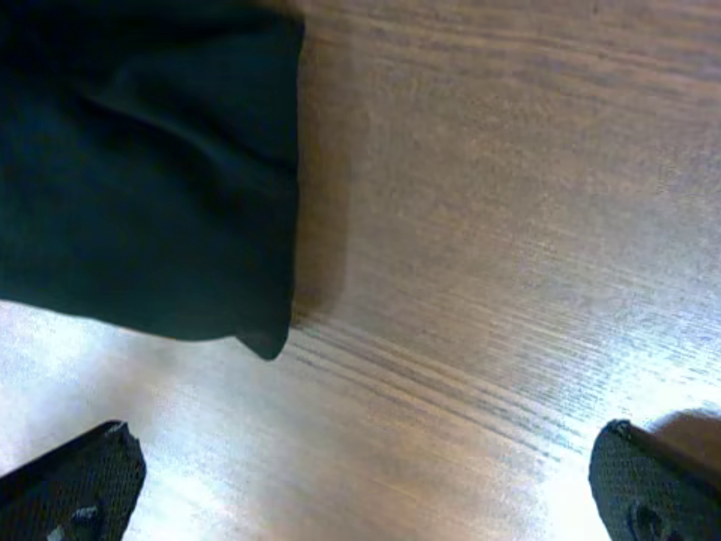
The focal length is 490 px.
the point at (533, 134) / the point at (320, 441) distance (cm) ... 21.6
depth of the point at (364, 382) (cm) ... 27.3
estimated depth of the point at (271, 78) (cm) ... 21.8
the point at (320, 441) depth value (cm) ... 30.4
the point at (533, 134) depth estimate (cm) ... 19.5
